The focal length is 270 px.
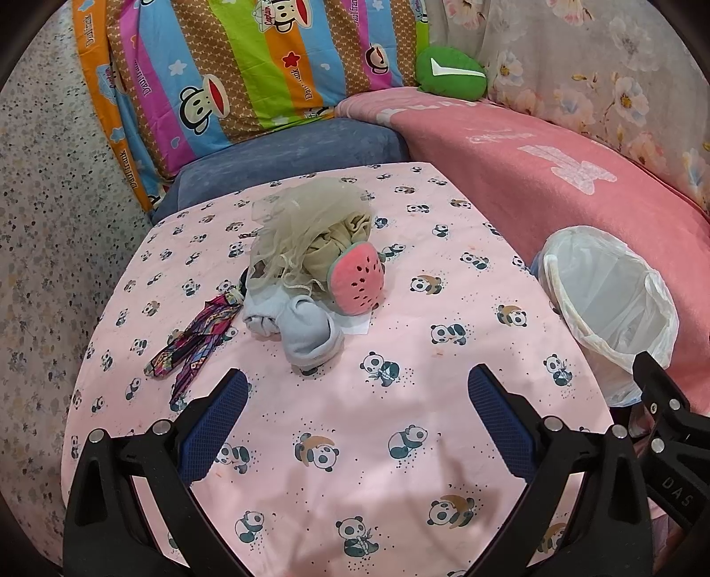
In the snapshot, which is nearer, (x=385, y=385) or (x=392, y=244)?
(x=385, y=385)

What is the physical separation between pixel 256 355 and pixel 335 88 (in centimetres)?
110.5

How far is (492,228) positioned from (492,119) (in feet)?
2.052

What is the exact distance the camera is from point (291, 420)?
8.17 inches

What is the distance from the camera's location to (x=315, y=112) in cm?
96.0

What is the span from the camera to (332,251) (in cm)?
24.2

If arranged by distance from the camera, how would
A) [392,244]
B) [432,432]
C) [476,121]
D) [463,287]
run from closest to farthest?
[432,432], [463,287], [392,244], [476,121]

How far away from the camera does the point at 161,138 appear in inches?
26.12

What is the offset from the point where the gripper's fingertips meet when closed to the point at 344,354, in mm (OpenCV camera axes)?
(-10, 27, 119)

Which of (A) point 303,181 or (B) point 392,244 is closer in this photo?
(B) point 392,244

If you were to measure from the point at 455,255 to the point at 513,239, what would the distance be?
12.10 inches

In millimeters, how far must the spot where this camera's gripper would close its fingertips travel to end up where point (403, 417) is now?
107

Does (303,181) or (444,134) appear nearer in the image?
(303,181)

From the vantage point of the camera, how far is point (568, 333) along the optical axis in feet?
0.740

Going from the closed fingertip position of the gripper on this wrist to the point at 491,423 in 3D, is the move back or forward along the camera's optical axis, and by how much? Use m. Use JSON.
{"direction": "back", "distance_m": 0.045}

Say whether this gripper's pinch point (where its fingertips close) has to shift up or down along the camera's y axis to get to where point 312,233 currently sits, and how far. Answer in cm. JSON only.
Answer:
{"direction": "up", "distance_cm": 8.3}

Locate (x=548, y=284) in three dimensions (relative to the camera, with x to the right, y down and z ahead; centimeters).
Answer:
(23.4, -0.4, 27.2)

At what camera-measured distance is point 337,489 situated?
0.165 m

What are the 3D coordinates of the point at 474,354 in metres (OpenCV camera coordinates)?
(0.110, 0.062, 0.232)

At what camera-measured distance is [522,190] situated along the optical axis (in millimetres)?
458

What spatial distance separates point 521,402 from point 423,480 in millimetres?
136

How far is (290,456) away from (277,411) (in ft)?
0.142

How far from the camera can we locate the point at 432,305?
277mm

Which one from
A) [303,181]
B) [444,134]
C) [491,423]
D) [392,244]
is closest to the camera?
[491,423]

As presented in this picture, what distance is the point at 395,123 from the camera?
753mm

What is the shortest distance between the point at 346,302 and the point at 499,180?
1.567 ft

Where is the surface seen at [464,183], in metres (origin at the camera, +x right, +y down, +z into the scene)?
(0.270, -0.260, 0.607)
